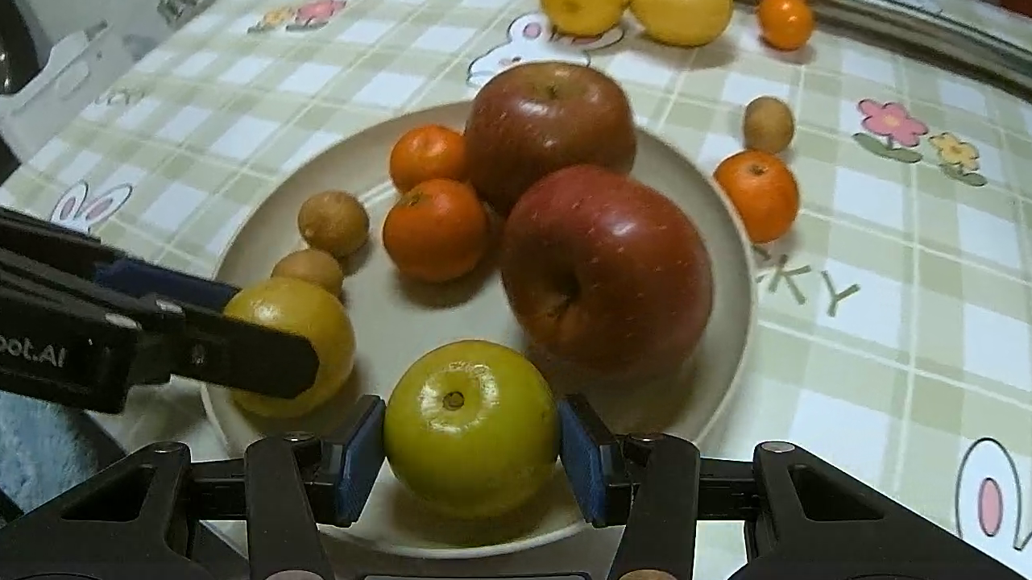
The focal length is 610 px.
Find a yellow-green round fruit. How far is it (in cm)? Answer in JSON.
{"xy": [473, 427], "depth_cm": 12.1}
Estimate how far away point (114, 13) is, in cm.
121.2
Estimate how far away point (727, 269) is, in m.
0.20
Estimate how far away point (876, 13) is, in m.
0.30
